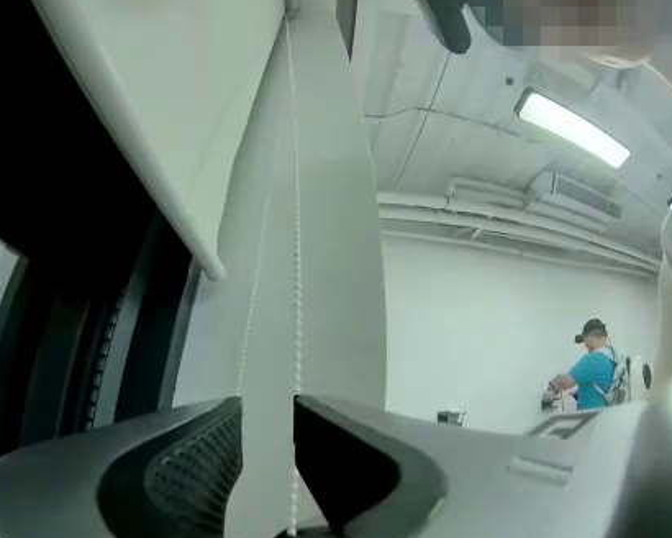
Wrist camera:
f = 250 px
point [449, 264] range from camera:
240 centimetres
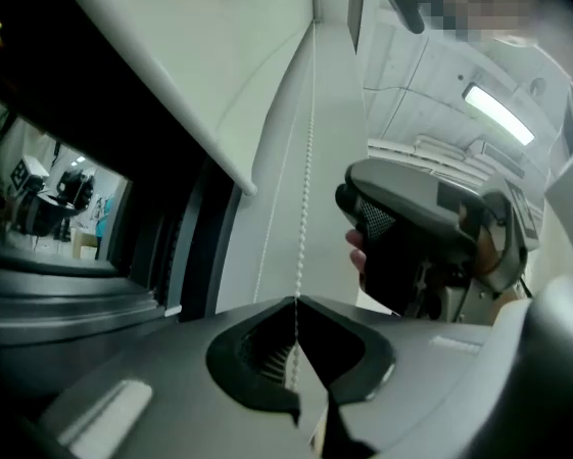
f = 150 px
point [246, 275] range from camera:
25 centimetres
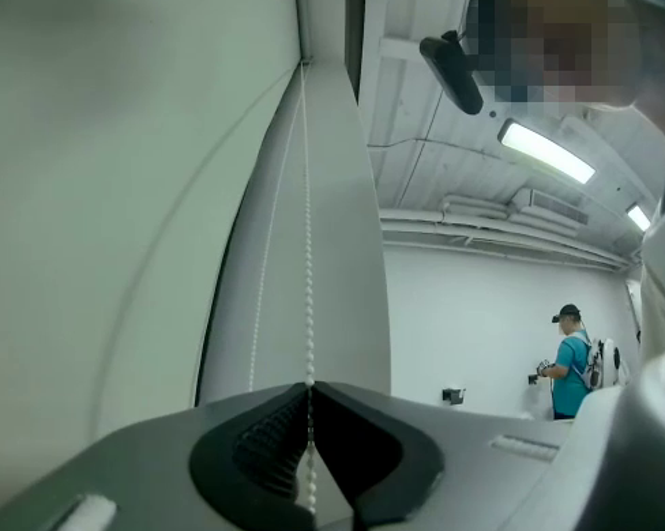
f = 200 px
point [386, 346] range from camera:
23 centimetres
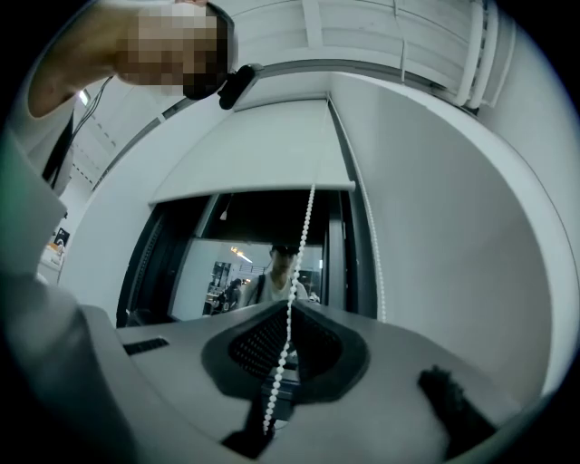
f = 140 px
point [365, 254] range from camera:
24 centimetres
